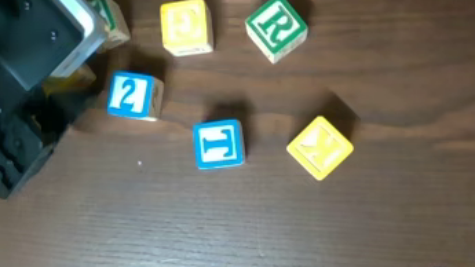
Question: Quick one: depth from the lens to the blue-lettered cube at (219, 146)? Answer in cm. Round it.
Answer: Somewhere near 29 centimetres.

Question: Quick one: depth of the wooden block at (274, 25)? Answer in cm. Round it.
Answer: Somewhere near 29 centimetres.

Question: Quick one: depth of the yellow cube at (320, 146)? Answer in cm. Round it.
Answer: Somewhere near 28 centimetres.

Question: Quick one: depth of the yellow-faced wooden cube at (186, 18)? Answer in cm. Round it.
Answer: Somewhere near 30 centimetres.

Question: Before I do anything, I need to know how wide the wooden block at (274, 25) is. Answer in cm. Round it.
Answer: Something like 3 centimetres.

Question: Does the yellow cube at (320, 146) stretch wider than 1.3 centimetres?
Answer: yes

